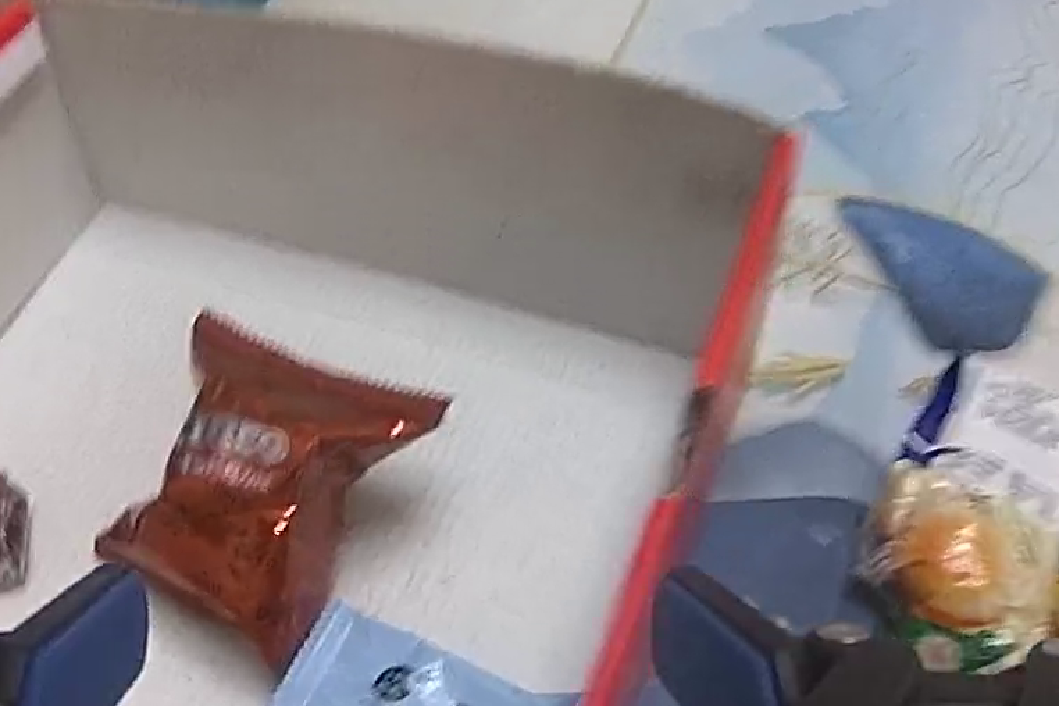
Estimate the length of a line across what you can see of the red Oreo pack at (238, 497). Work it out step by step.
True size ≈ 7.8 cm
Opposite edges: (176, 596), (320, 367)
Size in the image = √((320 - 176)² + (596 - 367)²) = 271 px
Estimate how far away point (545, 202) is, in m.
0.326
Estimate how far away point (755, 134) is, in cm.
26.8
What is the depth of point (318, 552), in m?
0.286
